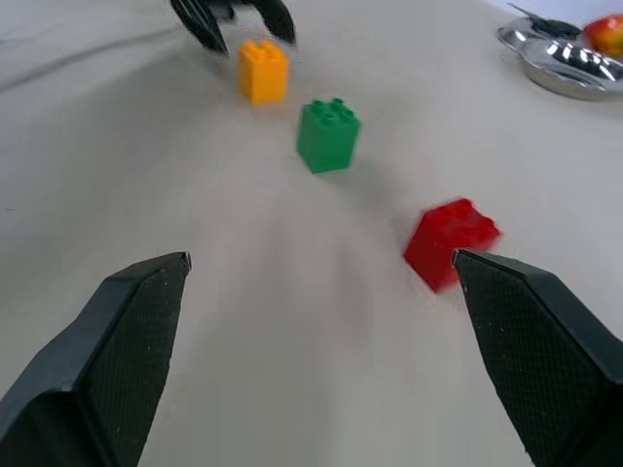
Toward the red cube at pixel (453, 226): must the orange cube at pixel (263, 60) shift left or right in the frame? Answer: Right
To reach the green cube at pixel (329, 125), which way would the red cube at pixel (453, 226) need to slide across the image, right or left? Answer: Left
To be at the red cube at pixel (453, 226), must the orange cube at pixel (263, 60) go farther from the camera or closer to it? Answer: Closer
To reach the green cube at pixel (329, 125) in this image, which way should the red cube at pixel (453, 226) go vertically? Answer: Up
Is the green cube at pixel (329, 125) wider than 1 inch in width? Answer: Yes
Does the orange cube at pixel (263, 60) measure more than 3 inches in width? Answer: No
